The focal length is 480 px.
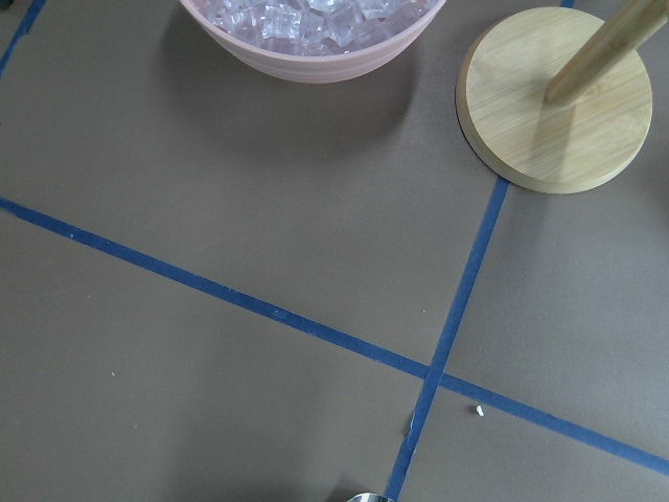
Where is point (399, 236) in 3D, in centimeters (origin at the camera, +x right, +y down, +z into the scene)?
(4.8, -1.0, 36.4)

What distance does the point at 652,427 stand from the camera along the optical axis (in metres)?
0.34

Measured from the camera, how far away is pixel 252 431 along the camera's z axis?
34.2 cm

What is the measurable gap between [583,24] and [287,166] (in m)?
0.26

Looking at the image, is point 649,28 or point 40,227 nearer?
point 649,28

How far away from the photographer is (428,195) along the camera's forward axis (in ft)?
1.21

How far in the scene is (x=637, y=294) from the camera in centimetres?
35.9

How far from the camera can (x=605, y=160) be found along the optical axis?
0.36 m

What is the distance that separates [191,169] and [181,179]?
0.035 ft

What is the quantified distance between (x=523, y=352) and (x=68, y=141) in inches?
14.92

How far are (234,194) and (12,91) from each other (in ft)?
0.65

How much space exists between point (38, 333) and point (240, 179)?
0.607 feet

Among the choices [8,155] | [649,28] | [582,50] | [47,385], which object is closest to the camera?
[649,28]

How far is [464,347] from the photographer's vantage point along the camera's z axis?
0.35 meters

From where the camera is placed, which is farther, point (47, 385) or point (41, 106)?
point (41, 106)

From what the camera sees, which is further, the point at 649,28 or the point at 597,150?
the point at 597,150

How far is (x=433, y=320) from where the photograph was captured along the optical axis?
13.97 inches

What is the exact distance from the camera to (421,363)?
350mm

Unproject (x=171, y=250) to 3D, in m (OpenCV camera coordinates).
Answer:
(-0.122, 0.001, 0.361)

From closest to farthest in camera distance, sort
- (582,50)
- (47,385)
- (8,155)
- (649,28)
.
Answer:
1. (649,28)
2. (582,50)
3. (47,385)
4. (8,155)

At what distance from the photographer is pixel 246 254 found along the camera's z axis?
14.22 inches

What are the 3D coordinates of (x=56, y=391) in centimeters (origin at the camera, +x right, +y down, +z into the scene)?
(-19.9, 10.2, 34.5)

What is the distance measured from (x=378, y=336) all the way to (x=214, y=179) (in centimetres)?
17.1
